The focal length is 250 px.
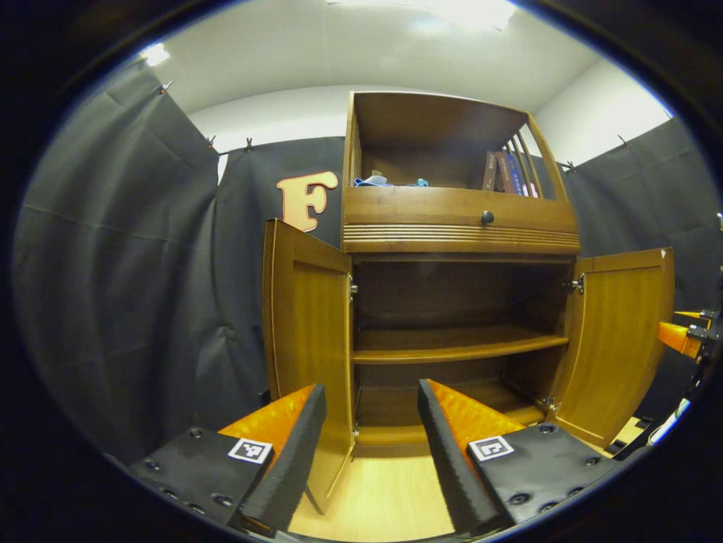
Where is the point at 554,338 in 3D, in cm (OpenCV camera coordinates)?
(48.1, 18.7, 43.5)

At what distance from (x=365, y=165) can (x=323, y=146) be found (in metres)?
0.379

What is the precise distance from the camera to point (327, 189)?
1.008 metres

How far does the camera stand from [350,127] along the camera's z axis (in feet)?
1.729

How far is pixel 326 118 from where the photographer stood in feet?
4.565

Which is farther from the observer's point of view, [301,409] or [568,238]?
[568,238]

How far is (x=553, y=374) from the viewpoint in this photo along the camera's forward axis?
1.467ft

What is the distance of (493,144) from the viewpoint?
715mm

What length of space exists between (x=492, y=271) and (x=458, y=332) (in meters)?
0.296

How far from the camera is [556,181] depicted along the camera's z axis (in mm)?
446

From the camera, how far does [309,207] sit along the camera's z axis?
99.9cm

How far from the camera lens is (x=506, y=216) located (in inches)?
16.91

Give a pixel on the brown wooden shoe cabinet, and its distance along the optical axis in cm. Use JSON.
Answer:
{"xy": [461, 225], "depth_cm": 43.8}

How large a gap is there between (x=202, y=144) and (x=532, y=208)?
1.333 m

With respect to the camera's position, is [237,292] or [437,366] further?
[237,292]

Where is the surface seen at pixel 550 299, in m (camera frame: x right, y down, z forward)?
(0.531, 0.085, 0.519)

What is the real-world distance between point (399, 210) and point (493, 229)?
0.199 meters

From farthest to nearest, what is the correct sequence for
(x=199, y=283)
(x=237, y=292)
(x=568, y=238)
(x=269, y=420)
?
(x=237, y=292) > (x=199, y=283) > (x=568, y=238) > (x=269, y=420)
